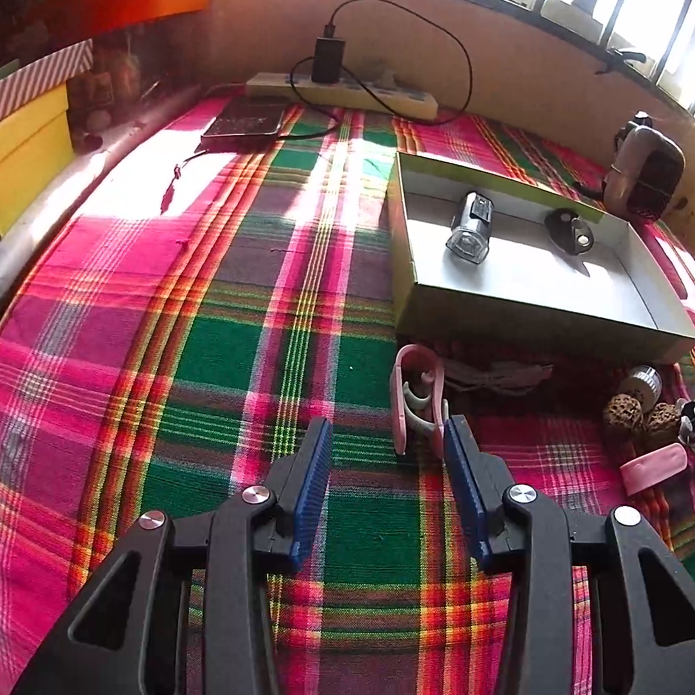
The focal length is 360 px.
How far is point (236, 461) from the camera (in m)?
0.130
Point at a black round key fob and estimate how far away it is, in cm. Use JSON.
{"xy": [568, 230], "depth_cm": 26.6}
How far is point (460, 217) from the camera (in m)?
0.234
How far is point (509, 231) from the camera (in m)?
0.271
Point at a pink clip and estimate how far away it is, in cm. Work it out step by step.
Pixel: (417, 361)
Endpoints: (390, 401), (442, 401)
Span in pixels = 442 - 390 = 52 px
Physical span ≈ 2.3 cm
Distance from the camera = focal length · physical span / span in pixels = 360 · 2.3 / 52 = 15.9 cm
